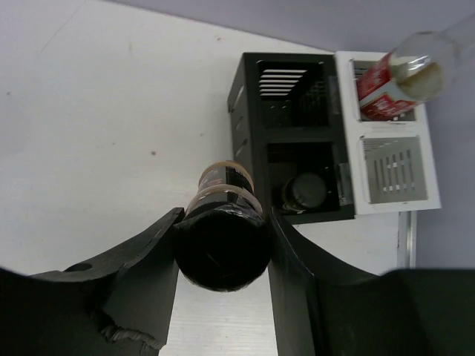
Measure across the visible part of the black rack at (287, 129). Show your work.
Real size: about 18.6 cm
Edges: (278, 53), (299, 223)
Apparent size = sqrt((299 - 278)^2 + (223 - 53)^2) = 171 px
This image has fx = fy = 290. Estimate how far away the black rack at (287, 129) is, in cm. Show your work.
Distance from the camera = focal length * real size / apparent size = 290 * 18.6 / 171 = 31.5 cm
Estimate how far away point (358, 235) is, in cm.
44.1
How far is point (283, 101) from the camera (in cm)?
42.5
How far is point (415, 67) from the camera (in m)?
0.268
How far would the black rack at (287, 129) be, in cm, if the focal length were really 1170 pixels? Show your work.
Distance from the camera = focal length * real size / apparent size = 1170 * 18.6 / 171 = 127.3 cm
